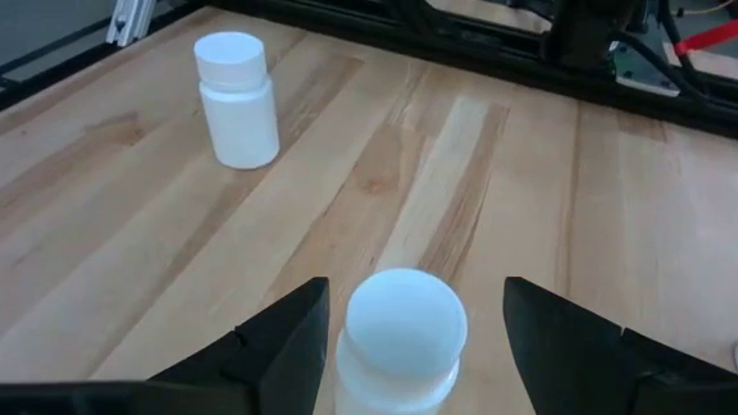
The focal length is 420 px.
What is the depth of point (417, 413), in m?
0.131
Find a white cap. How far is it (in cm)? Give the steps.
Pixel: (231, 59)
Endpoints: (198, 64), (264, 57)
Apparent size = √((264 - 198)² + (64 - 57)²) = 66 px
Real size ≈ 3.4 cm
Depth = focal length · real size / apparent size = 420 · 3.4 / 66 = 21.6 cm
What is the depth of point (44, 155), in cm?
25.3
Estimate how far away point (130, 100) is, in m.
0.301
